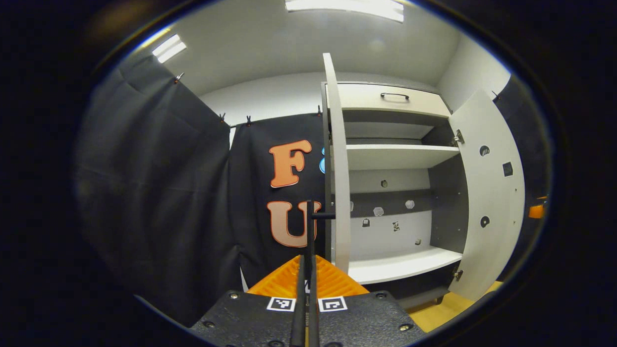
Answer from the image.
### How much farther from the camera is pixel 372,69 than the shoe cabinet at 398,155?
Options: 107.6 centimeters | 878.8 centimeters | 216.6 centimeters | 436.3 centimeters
107.6 centimeters

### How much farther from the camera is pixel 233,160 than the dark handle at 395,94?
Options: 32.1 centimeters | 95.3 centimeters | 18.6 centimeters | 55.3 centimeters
55.3 centimeters

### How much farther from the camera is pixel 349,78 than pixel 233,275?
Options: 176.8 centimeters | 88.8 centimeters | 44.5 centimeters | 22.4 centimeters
88.8 centimeters

